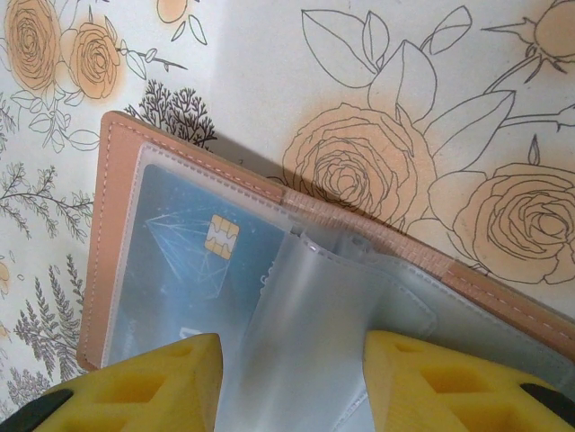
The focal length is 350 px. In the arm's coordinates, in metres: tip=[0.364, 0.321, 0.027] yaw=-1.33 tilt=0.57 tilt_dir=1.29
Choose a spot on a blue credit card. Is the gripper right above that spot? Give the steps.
Blue credit card: pixel (202, 252)
Going straight down, the gripper lands at: (294, 349)
Offset right in the picture ≈ -0.027 m
Offset up in the picture ≈ 0.024 m
Picture right, in the arm's axes = (cos(yaw), sin(yaw)) = (cos(-1.33), sin(-1.33)) = (0.238, -0.971)
Picture up, in the arm's axes = (-sin(yaw), cos(yaw)) = (0.971, 0.238)
Move = offset right * picture right + offset up * picture up = -0.027 * (0.238, -0.971) + 0.024 * (0.971, 0.238) = (0.017, 0.032) m
New position = tip + move = (0.364, 0.321) + (0.017, 0.032) = (0.381, 0.353) m
Distance to move = sqrt(0.017^2 + 0.032^2) = 0.036 m
Lined up (within 0.02 m)? 0.036 >= 0.02, so no
